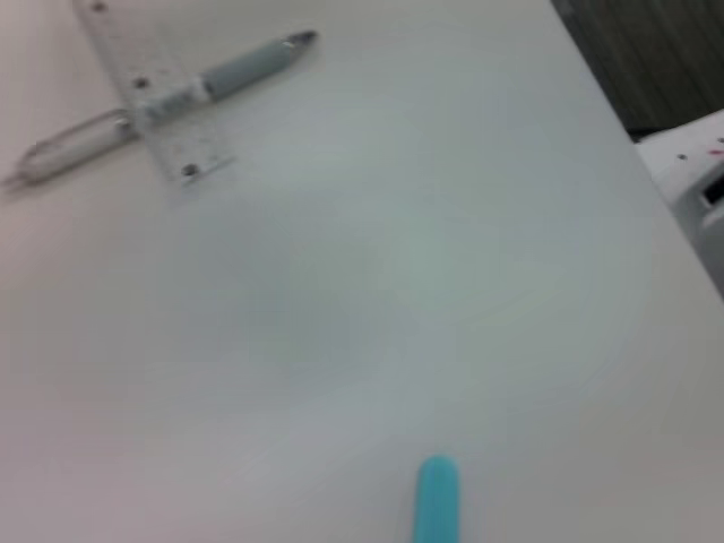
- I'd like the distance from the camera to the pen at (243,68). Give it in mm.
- Looks like 301 mm.
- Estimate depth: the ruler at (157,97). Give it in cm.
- It's 29.5 cm away.
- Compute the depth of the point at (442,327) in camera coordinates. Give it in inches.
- 10.9 in from the camera.
